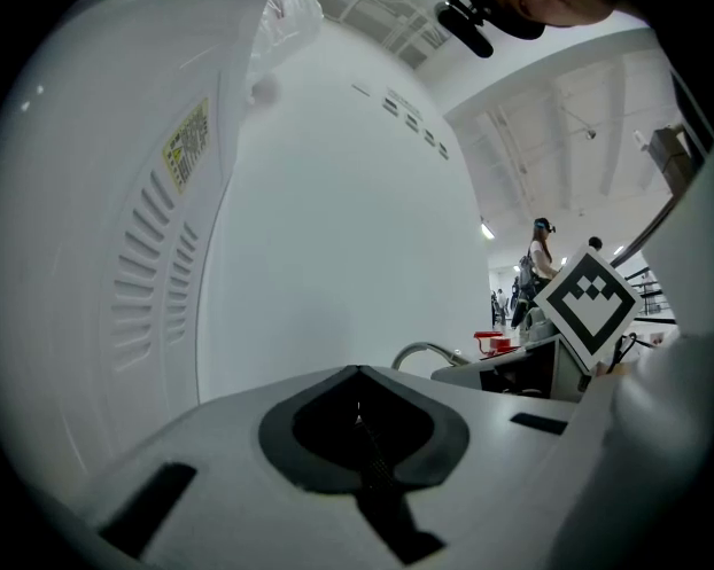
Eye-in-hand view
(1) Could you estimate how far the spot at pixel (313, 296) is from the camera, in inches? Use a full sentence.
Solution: The spot at pixel (313, 296) has a depth from the camera of 12.0 inches.
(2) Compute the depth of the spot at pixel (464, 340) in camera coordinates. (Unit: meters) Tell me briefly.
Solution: The spot at pixel (464, 340) sits 0.621 meters from the camera.
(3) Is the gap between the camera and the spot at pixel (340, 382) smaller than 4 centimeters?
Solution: No
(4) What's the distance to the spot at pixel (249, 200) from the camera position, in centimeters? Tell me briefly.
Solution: The depth of the spot at pixel (249, 200) is 25.3 centimeters.
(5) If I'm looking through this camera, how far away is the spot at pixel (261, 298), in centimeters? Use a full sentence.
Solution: In this image, the depth of the spot at pixel (261, 298) is roughly 25.4 centimeters.
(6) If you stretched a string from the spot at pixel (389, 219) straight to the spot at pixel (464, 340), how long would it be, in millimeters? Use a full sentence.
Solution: The distance of the spot at pixel (389, 219) from the spot at pixel (464, 340) is about 557 millimeters.
